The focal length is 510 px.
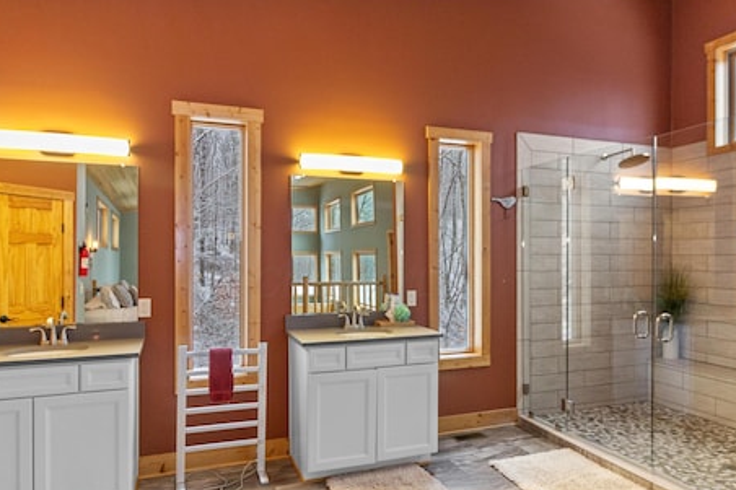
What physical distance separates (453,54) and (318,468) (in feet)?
10.1

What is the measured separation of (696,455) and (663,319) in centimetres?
115

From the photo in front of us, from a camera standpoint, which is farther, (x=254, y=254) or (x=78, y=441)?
(x=254, y=254)

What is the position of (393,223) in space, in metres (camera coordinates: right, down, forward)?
(0.18, -0.14, 3.69)

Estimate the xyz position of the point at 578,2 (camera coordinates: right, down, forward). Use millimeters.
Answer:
(1747, -1999, 4416)

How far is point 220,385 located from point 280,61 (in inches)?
83.8

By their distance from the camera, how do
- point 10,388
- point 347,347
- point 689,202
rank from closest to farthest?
point 10,388, point 347,347, point 689,202

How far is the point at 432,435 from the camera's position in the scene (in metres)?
3.19

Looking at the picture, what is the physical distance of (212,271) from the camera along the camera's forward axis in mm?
3310

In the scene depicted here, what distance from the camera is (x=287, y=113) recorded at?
347 centimetres

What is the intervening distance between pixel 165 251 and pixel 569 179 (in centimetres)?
318

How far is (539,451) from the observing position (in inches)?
135

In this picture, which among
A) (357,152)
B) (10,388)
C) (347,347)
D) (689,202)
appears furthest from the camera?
(689,202)

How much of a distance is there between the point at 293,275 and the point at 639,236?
2.92m

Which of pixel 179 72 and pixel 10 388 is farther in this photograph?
pixel 179 72

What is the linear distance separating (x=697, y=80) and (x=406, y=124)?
2700 millimetres

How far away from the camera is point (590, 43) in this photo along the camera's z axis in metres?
4.43

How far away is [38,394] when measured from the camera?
2375 millimetres

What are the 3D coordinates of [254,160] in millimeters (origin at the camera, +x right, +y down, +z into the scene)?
(-738, -542, 3343)

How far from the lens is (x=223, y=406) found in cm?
300

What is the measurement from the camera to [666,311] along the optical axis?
13.9 feet

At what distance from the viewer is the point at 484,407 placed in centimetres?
394

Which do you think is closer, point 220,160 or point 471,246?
point 220,160
